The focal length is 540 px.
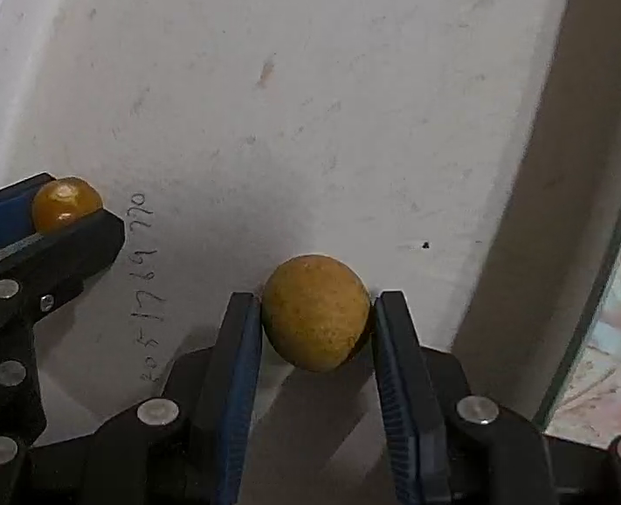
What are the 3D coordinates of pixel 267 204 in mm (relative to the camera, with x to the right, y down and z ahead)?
(-11, -13, 143)

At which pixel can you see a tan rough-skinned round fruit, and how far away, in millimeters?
[313, 310], 113 millimeters

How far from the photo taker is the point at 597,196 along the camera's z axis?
111 mm

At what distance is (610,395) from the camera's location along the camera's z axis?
11.8 centimetres

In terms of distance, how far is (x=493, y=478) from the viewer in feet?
0.215

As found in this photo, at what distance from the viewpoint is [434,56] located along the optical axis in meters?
0.125

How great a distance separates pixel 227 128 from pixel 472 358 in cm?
8.9

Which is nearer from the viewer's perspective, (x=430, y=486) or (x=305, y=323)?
(x=430, y=486)

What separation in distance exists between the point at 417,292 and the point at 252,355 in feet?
0.141

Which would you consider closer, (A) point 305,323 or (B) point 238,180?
(A) point 305,323

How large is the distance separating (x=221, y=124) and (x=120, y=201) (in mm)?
43

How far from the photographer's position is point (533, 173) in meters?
0.119

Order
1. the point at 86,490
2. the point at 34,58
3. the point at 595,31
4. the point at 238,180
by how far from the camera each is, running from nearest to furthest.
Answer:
1. the point at 86,490
2. the point at 595,31
3. the point at 238,180
4. the point at 34,58

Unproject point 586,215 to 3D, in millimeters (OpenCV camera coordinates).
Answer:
(65, -7, 114)

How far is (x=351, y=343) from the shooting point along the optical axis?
0.118 meters

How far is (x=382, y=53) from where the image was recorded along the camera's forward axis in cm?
13.0

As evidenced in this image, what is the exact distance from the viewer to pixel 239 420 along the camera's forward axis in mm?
90

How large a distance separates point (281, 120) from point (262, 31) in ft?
0.089
